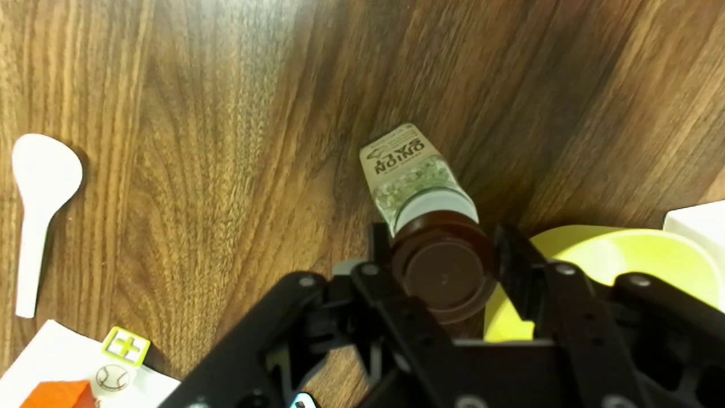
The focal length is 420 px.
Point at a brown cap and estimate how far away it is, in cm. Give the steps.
Pixel: (444, 256)
Edge pixels: (407, 223), (485, 301)
Apparent size = sqrt((485 - 407)**2 + (301 - 223)**2) = 110 px
Real size ~ 4.5 cm
Depth = focal length * real size / apparent size = 420 * 4.5 / 110 = 17.2 cm
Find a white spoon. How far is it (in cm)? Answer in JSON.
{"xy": [46, 163], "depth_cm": 25.1}
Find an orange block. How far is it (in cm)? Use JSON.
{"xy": [54, 390], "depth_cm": 25.1}
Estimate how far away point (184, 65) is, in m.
0.245
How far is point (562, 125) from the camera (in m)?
0.291
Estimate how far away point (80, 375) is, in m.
0.272
